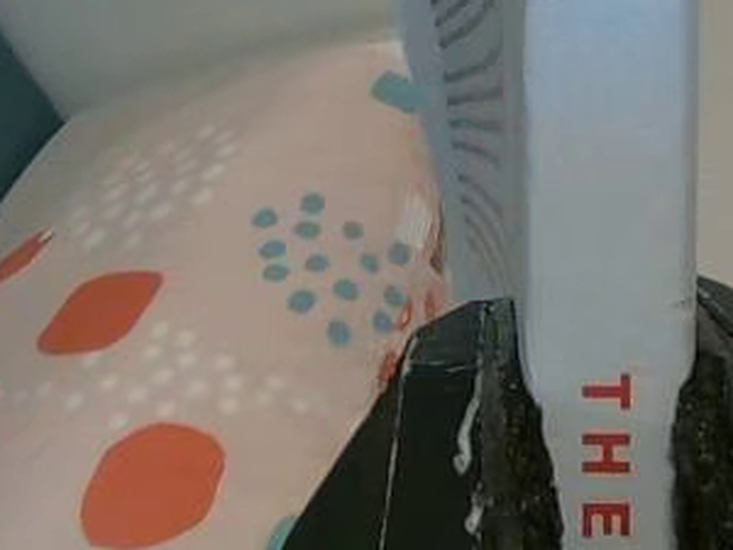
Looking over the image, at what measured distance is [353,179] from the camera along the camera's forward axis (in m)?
0.595

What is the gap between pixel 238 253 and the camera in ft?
1.780

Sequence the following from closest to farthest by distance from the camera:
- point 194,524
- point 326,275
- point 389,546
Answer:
point 389,546
point 194,524
point 326,275

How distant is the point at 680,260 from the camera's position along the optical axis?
0.070 m

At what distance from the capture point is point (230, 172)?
59.6 cm

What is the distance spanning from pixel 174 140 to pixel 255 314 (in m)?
0.198

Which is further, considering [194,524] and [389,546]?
[194,524]

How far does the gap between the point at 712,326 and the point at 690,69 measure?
0.069 feet

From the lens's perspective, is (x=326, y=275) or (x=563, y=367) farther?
(x=326, y=275)

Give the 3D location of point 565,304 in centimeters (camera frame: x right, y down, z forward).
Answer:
(1.4, 0.2, 7.1)

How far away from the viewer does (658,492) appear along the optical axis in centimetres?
7.3

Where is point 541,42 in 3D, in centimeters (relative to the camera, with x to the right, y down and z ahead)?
(1.2, -1.6, 6.9)

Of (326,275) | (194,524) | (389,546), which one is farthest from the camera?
(326,275)

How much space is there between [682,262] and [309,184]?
52.0 centimetres

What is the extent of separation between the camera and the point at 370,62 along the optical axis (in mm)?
688

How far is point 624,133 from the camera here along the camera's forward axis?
6.9 centimetres

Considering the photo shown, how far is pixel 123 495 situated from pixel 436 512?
0.392 m

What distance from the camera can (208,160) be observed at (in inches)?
24.26

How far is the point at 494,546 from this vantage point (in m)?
0.062

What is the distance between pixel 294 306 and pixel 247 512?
121 millimetres

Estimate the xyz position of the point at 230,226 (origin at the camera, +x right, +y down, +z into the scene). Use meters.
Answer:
(-0.073, -0.027, 0.559)

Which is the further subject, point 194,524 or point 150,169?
point 150,169

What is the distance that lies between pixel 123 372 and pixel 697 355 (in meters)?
0.438
